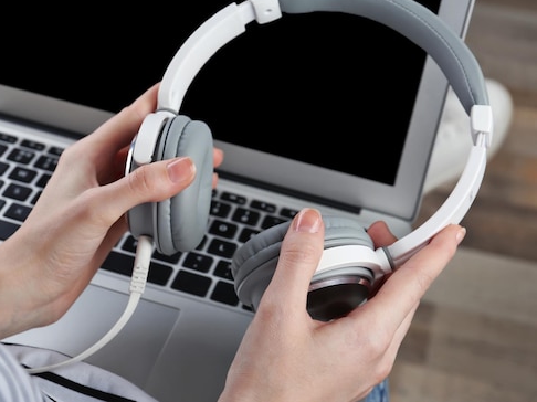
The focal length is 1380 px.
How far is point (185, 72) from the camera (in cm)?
72.2
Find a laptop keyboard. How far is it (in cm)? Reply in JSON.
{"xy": [18, 181], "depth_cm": 86.3}
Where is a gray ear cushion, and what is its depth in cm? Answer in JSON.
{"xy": [276, 234], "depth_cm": 68.0}
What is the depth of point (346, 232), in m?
0.675
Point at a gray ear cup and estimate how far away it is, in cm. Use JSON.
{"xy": [187, 204], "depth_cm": 68.2}
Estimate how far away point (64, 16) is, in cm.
85.5
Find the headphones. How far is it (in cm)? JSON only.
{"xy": [341, 234], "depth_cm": 67.3}
